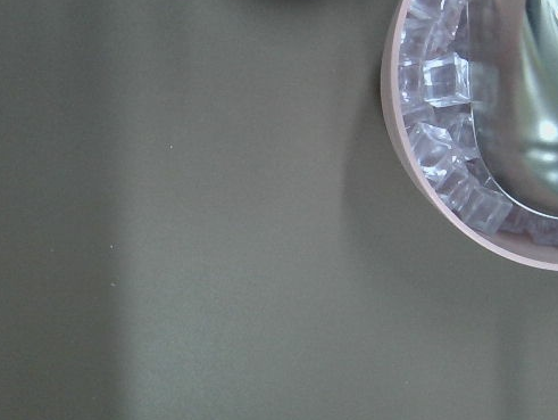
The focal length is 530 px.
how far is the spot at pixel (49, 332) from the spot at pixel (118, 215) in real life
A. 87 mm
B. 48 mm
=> A.
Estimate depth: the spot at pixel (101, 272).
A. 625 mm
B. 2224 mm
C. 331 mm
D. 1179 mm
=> C.
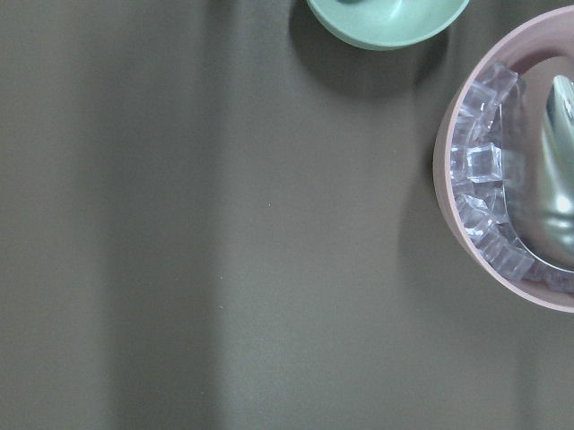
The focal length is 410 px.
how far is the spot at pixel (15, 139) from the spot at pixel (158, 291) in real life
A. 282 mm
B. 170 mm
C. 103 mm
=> B.
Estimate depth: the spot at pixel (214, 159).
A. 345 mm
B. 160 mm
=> A.
